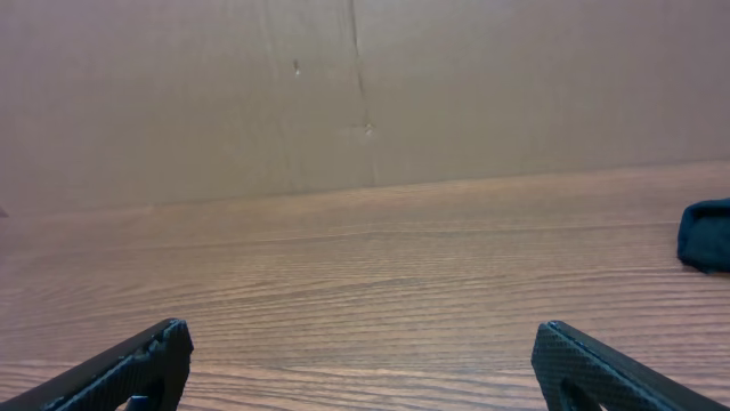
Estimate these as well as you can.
Q1. How far forward until the jaws are level with the navy garment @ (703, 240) (m)? Answer in a sentence.
A1. That'd be 0.226 m.

Q2. Looking at the image, is the navy garment situated on the gripper's left or right? Tell me briefly.
A2. right

